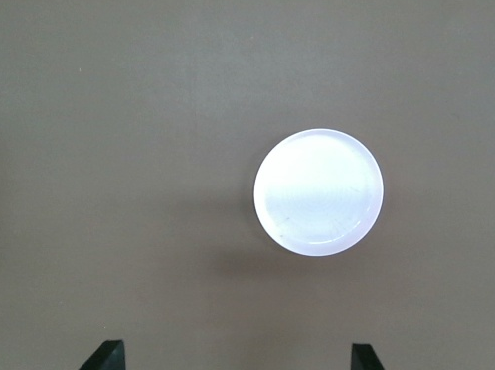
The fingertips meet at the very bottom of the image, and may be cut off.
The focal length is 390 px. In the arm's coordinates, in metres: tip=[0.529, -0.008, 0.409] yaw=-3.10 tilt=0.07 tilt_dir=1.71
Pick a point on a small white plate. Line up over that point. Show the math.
Small white plate: at (318, 190)
Where the gripper would land: (254, 202)
Offset right in the picture ≈ 0.095 m
Offset up in the picture ≈ 0.013 m
Picture right, in the arm's axes = (cos(yaw), sin(yaw)) = (cos(-3.10), sin(-3.10)) = (-0.999, -0.042)
Picture up, in the arm's axes = (-sin(yaw), cos(yaw)) = (0.042, -0.999)
Move = offset right * picture right + offset up * picture up = 0.095 * (-0.999, -0.042) + 0.013 * (0.042, -0.999) = (-0.094, -0.017) m
New position = tip + move = (0.529, -0.008) + (-0.094, -0.017) = (0.435, -0.025) m
Length of the move = sqrt((-0.094)^2 + (-0.017)^2) = 0.096 m
Lined up before the move (within 0.02 m)? 0.096 >= 0.02, so no
